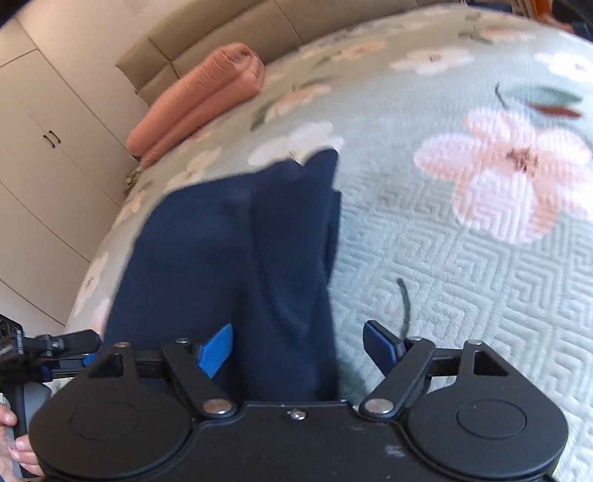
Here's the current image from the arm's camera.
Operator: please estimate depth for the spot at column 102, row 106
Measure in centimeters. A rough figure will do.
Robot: 139 cm
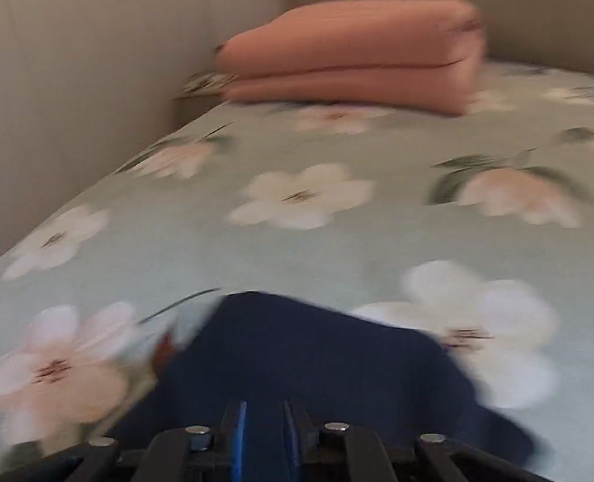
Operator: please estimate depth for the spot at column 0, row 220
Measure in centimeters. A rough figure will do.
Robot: 123 cm
